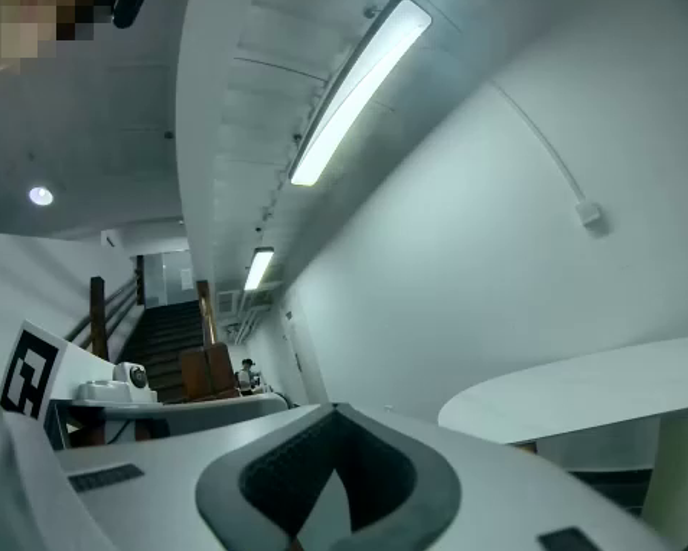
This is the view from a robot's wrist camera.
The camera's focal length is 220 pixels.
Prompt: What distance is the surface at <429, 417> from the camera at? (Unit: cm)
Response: 137.9 centimetres

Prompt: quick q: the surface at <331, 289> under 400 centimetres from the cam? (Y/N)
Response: Y

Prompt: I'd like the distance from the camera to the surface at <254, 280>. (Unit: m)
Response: 2.822 metres

